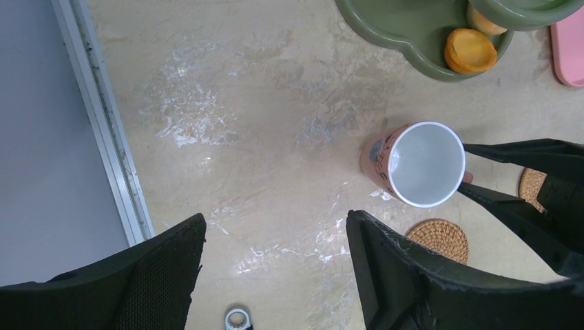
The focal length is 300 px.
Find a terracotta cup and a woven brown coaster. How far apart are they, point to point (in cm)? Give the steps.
Terracotta cup: pixel (412, 156), depth: about 34.3 cm
Woven brown coaster: pixel (436, 234), depth: about 39.8 cm
Gap across the image: about 11.7 cm
Depth gap = 39.8 - 34.3 = 5.5 cm
Straight-line distance = sqrt(gap across the image^2 + depth gap^2) = sqrt(11.7^2 + 5.5^2) = 12.9 cm
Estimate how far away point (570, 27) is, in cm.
40.2
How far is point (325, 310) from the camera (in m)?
0.387
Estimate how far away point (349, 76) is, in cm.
35.9
